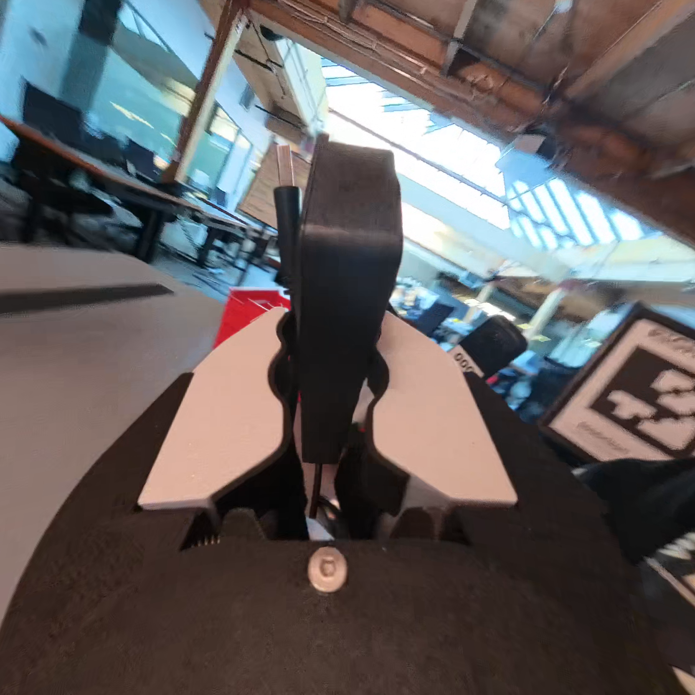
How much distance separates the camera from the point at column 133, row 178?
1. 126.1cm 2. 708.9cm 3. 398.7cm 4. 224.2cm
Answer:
4
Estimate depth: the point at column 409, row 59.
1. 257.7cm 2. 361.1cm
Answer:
2
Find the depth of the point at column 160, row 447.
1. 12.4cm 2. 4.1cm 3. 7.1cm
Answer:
3
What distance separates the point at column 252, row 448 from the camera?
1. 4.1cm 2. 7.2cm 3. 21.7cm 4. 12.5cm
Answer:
2
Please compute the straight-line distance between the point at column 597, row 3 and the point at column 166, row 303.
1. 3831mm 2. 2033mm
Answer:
1
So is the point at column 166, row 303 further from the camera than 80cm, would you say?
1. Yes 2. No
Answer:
2
